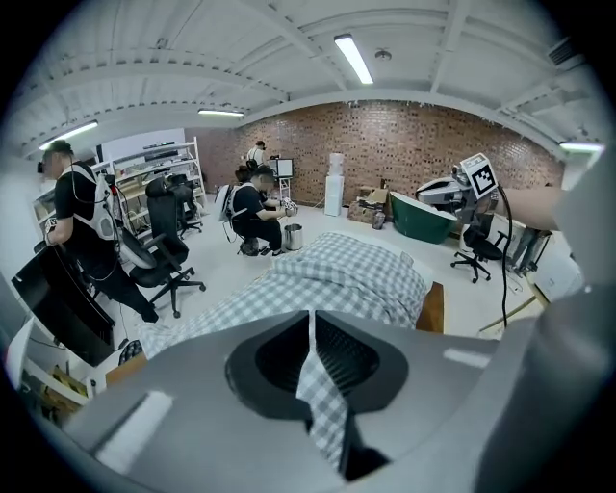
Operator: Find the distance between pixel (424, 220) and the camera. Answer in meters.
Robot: approximately 2.08 metres
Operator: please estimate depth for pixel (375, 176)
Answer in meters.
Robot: approximately 2.73 metres
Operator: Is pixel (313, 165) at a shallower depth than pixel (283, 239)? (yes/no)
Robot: no
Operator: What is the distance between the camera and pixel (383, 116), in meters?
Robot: approximately 2.19 metres
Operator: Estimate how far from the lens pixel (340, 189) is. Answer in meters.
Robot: approximately 2.80 metres
